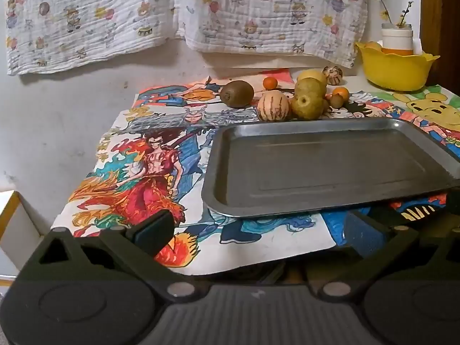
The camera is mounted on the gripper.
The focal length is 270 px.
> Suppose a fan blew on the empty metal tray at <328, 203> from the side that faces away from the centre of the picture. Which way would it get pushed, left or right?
Left
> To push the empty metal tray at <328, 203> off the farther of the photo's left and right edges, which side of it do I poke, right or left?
Right
